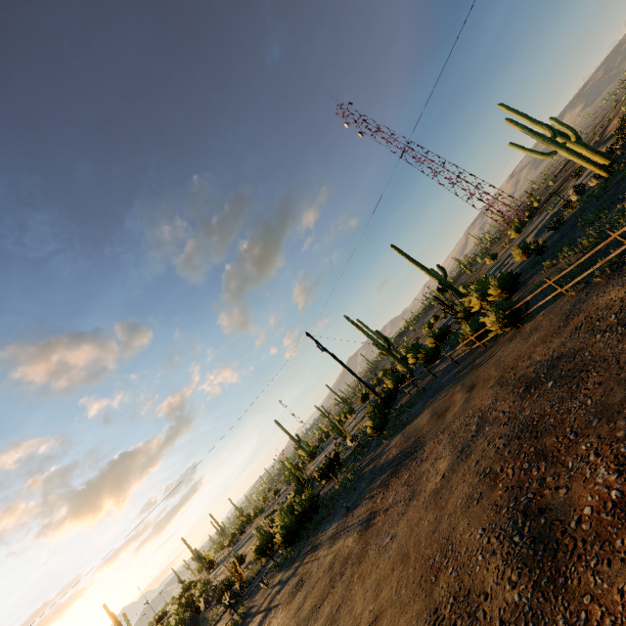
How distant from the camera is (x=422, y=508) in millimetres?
7883

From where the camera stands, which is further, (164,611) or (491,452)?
(164,611)

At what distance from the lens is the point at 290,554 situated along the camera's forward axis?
16.6m

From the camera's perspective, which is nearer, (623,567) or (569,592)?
(623,567)

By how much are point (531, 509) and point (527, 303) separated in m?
10.7

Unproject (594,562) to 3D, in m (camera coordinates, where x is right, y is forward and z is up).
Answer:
(3.06, 3.40, -2.72)

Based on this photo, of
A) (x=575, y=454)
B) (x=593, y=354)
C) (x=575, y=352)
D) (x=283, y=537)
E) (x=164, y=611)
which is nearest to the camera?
(x=575, y=454)

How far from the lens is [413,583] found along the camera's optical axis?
19.5ft

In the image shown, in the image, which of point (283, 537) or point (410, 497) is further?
point (283, 537)

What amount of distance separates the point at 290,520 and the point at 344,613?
12132mm

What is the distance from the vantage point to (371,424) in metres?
20.5

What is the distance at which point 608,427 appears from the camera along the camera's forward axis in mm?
4664

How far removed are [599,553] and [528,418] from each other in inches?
148

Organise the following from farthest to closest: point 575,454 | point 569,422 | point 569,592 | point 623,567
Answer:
point 569,422 → point 575,454 → point 569,592 → point 623,567

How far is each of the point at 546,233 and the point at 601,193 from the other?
326 inches

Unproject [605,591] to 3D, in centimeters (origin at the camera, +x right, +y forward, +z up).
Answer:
(292, 312, -278)

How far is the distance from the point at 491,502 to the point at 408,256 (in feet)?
82.0

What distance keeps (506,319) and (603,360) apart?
742 cm

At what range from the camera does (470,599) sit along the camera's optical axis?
451 cm

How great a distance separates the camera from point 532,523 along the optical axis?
4543 millimetres

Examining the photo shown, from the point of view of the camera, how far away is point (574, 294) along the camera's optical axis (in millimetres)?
10523

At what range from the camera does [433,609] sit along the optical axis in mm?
4992

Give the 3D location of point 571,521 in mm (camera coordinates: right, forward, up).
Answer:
(3329, 4027, -2687)
